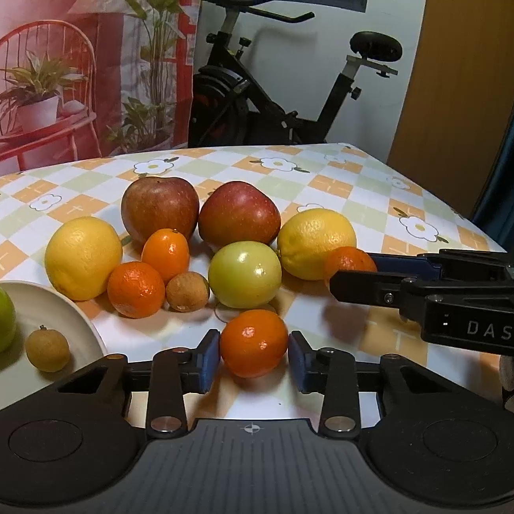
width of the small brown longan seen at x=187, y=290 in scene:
2.9cm
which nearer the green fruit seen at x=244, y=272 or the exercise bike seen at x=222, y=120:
the green fruit
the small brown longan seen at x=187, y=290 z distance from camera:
18.3cm
